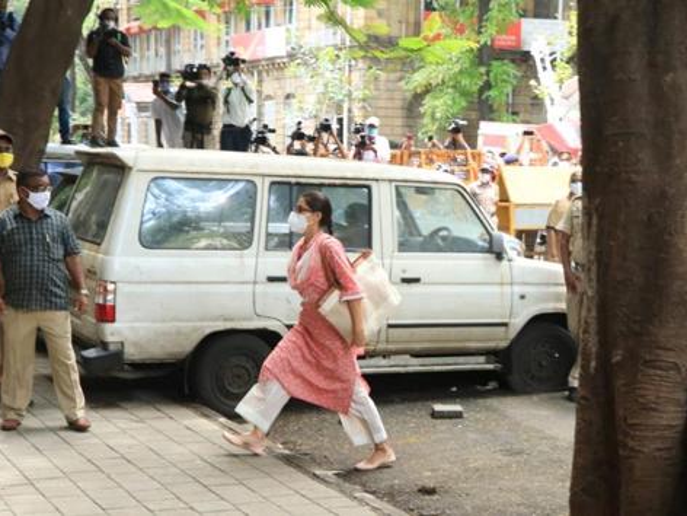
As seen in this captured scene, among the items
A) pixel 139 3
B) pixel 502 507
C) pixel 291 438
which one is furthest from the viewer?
pixel 139 3

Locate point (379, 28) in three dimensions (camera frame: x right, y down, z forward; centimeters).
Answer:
(37, -236, 1335)

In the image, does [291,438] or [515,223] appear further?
[515,223]

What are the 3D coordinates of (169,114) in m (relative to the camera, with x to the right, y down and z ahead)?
(-2.50, -2.06, 18.73)

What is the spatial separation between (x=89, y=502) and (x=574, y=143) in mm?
19938

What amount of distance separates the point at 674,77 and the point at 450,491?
4.00 metres

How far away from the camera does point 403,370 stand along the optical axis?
10.4 meters

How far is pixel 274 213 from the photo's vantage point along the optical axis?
10033 millimetres

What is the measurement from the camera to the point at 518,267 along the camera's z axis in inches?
421

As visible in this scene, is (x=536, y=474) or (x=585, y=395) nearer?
(x=585, y=395)

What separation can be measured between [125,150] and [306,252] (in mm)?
2286

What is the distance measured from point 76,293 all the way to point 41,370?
2.56 m

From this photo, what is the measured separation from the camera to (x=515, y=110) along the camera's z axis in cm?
5103

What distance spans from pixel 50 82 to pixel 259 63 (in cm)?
4374

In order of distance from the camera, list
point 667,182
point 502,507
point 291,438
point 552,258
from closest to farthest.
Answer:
point 667,182, point 502,507, point 291,438, point 552,258

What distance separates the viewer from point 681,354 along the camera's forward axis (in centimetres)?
444

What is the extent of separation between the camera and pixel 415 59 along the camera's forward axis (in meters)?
13.9

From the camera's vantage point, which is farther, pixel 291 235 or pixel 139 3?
pixel 139 3

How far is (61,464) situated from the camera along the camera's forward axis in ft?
25.4

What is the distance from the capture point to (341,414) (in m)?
8.21

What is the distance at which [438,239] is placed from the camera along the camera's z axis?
34.4ft

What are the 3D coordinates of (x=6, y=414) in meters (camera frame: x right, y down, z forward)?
(-2.24, 1.04, 8.67)

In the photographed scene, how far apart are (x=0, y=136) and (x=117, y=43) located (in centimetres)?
746
